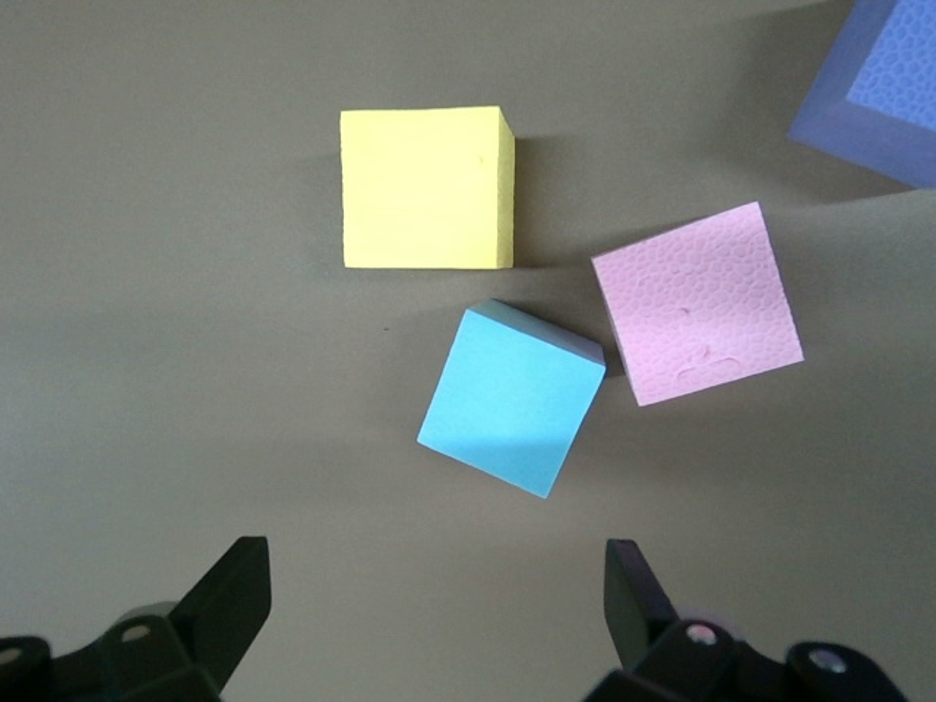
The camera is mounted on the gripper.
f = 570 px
With a dark bar growing down from the image's top, would the yellow block located at (427, 174) stay uncovered longer than the purple block located at (693, 293)? Format: JSON Answer: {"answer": "no"}
If the gripper must move toward the purple block located at (693, 293), should it shift left or right in this view? Format: JSON Answer: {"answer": "right"}
Suppose the yellow block located at (427, 174) gets towed away from the purple block located at (693, 293). Which side of the yellow block located at (427, 174) is at the front, right or left? Format: JSON Answer: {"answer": "left"}
